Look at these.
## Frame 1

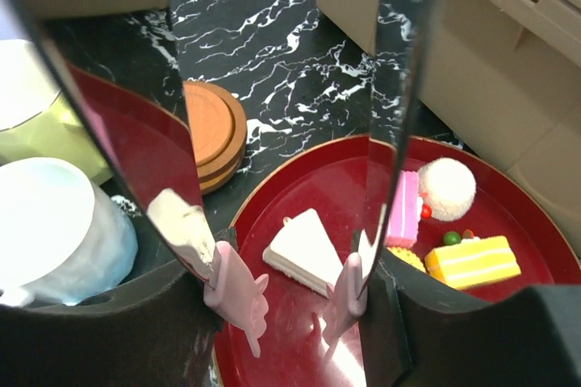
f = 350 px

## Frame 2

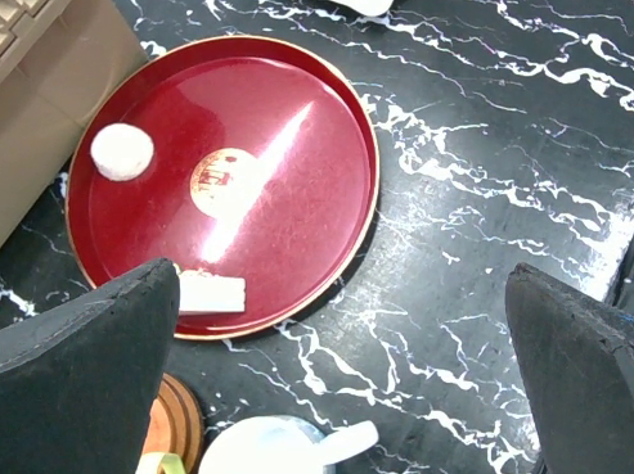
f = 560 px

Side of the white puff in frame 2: left.
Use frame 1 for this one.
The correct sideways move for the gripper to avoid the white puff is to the left.
